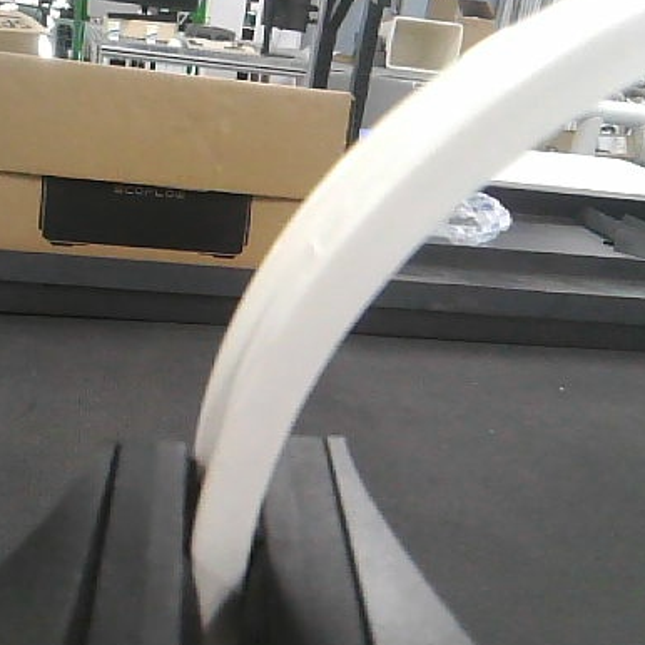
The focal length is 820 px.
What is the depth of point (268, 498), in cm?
9.1
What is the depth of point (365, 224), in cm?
8.2
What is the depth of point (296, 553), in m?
0.083
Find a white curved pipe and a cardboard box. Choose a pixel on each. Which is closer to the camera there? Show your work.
White curved pipe: pixel (597, 40), depth: about 7.7 cm
Cardboard box: pixel (69, 157), depth: about 90.4 cm
Comparison: 7.7 < 90.4
Answer: white curved pipe
